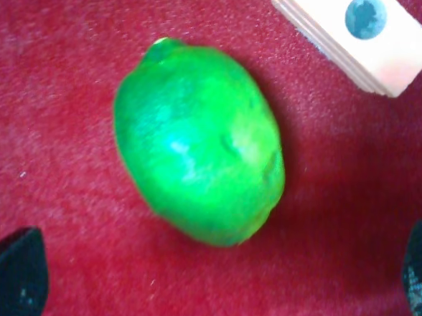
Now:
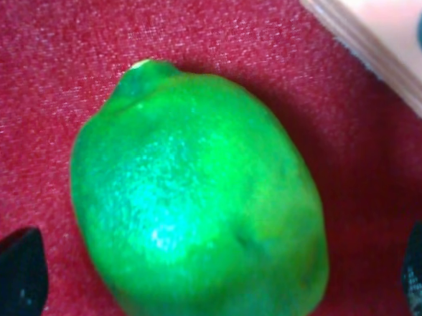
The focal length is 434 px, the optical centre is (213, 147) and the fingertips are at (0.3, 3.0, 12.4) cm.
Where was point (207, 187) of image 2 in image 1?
[204, 109]
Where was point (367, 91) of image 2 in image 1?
[321, 68]
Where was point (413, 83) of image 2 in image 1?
[347, 57]
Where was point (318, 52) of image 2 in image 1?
[285, 39]
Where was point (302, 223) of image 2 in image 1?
[264, 140]
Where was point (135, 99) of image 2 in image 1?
[158, 60]
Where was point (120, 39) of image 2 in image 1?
[144, 29]
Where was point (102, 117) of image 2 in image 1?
[136, 72]
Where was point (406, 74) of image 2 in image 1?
[341, 50]
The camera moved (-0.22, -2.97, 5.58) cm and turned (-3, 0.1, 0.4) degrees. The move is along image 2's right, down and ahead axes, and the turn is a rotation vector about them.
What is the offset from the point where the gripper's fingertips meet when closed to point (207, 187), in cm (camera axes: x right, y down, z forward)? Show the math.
Match in image 1: (204, 109)
Lens distortion: small
With the camera's turn undone = (204, 109) rotated by (3, -0.1, -0.4) degrees = (203, 86)
Shift in y = 86 - 187 = -101 px
Pixels from centre = 86 - 147 = -61 px
Depth = (focal length * move down - pixels from centre * move ahead) / shift = (434 * (-2.97) - (-61) * 5.58) / (-101) = (-1288.98 - (-340.38)) / (-101) = -948.6 / (-101) = 9.4 cm
Right of the camera = (x - centre x) * depth / focal length = (207 - 213) * 9.4 / 434 = -0.1 cm
Down from the camera = (y - centre y) * depth / focal length = (187 - 147) * 9.4 / 434 = 0.9 cm
From the fingertips = (right, down, depth) - fingertips = (-0.1, 0.9, 9.4) - (0.3, 3.0, 12.4) = (-0.4, -2.1, -3.0) cm
Between the fingers? no
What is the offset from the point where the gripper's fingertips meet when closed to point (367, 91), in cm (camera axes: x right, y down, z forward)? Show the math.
Match in image 1: (321, 68)
Lens distortion: small
With the camera's turn undone = (321, 68) rotated by (3, -0.1, -0.4) degrees = (321, 44)
Shift in y = 44 - 91 = -47 px
Pixels from centre = 44 - 147 = -103 px
Depth = (focal length * move down - pixels from centre * move ahead) / shift = (434 * (-2.97) - (-103) * 5.58) / (-47) = (-1288.98 - (-574.74)) / (-47) = -714.24 / (-47) = 15.2 cm
Right of the camera = (x - centre x) * depth / focal length = (367 - 213) * 15.2 / 434 = 5.4 cm
Down from the camera = (y - centre y) * depth / focal length = (91 - 147) * 15.2 / 434 = -2.0 cm
From the fingertips = (right, down, depth) - fingertips = (5.4, -2.0, 15.2) - (0.3, 3.0, 12.4) = (5.1, -5.0, 2.8) cm
Between the fingers? no
